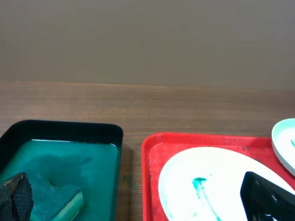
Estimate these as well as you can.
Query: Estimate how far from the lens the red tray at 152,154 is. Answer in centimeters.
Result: 35.9 cm.
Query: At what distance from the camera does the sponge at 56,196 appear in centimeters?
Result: 23.8 cm.
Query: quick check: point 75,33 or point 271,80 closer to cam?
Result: Point 75,33.
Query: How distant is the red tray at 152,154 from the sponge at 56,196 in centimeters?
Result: 16.9 cm.
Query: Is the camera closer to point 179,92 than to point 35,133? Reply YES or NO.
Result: NO.
